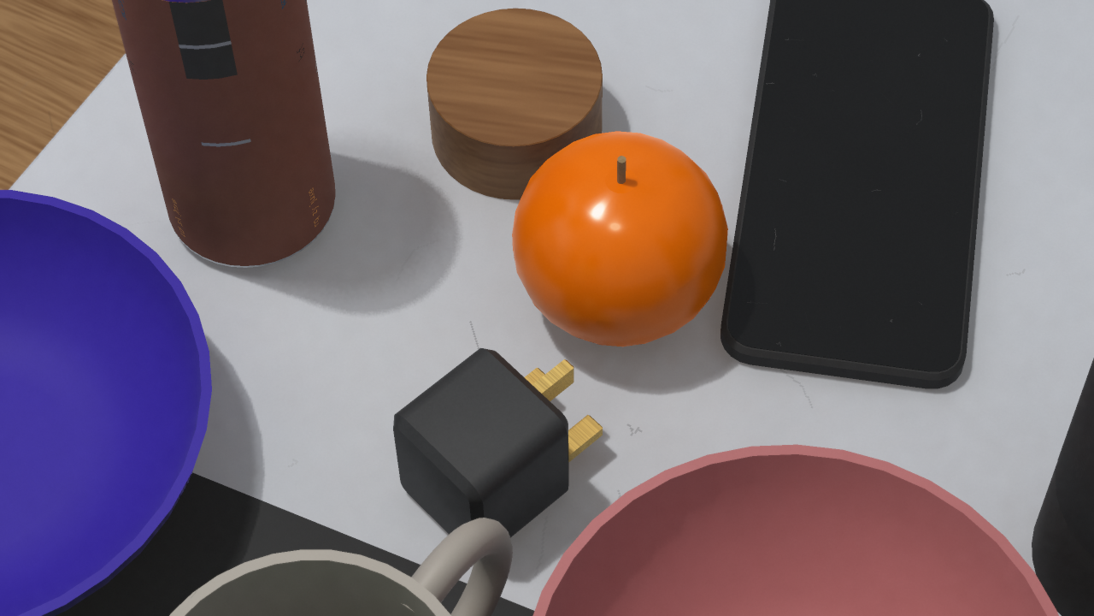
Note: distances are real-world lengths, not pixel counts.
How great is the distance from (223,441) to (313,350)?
0.132ft

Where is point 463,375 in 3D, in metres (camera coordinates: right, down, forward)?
(-0.023, 0.019, 0.644)

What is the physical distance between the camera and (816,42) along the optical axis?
0.75 metres

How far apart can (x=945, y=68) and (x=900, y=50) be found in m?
0.02

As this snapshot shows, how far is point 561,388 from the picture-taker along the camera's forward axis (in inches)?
25.96

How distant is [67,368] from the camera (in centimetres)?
69.0

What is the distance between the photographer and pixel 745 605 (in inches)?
25.11

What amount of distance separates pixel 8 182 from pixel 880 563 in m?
1.12

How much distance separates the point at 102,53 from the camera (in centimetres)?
169.1

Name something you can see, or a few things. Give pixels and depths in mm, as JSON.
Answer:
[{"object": "plug", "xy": [489, 443], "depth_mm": 632}]

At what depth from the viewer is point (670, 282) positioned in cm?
65.8

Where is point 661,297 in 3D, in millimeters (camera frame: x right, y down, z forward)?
(33, -3, 659)

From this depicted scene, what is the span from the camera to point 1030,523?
0.66 metres

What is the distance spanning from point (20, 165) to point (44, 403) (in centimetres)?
98.7

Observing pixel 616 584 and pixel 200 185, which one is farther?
pixel 200 185

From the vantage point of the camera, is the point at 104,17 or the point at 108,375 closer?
the point at 108,375

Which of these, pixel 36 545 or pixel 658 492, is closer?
pixel 658 492

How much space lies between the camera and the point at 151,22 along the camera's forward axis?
61.6 cm
